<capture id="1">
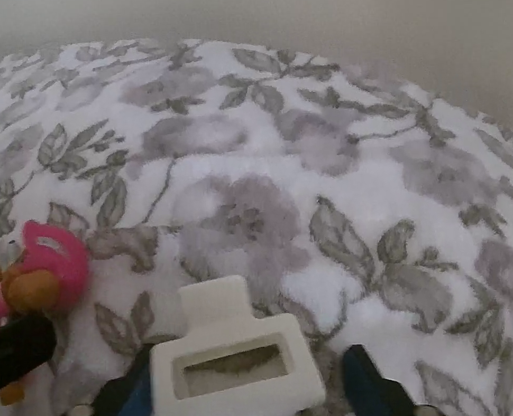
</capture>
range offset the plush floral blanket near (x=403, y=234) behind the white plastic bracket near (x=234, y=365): 1.8 inches
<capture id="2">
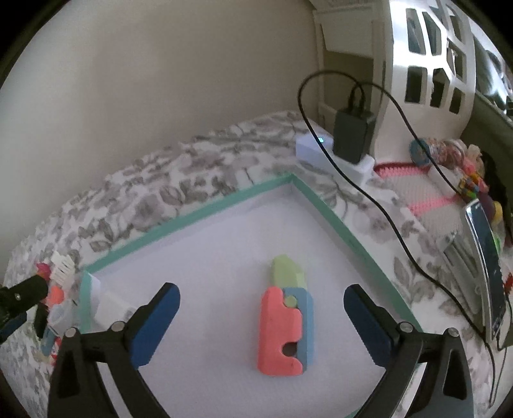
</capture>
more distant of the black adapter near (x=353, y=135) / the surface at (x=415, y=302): The black adapter near (x=353, y=135)
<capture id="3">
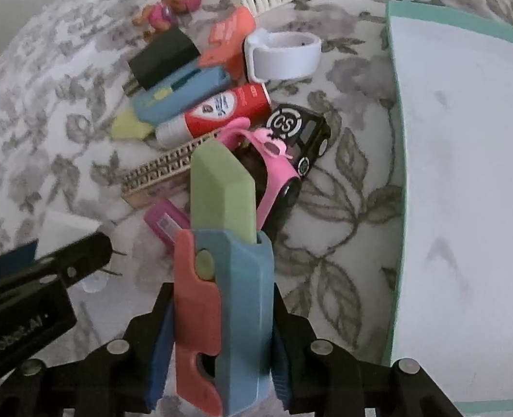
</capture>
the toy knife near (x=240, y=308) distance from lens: 3.3 inches
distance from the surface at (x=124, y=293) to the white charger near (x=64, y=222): 2.2 inches
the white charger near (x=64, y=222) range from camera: 5.7 inches
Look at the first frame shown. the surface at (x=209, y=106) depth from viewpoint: 8.5 inches
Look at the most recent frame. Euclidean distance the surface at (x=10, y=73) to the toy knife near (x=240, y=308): 24.3 inches
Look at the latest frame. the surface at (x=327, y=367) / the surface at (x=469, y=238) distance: 4.3 inches
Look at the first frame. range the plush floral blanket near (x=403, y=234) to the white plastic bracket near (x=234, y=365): 4.0 inches
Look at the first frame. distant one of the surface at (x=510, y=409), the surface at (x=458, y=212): The surface at (x=458, y=212)
